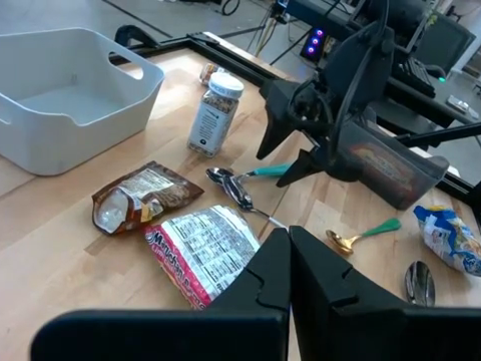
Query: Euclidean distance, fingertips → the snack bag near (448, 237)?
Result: 42 cm
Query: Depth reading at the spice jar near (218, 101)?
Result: 41 cm
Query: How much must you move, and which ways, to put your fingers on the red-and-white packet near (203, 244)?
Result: left by 6 cm, down by 9 cm, forward by 15 cm
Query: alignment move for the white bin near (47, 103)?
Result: left by 28 cm, up by 1 cm
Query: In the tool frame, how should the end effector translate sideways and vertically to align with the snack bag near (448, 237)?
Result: right by 25 cm, down by 16 cm
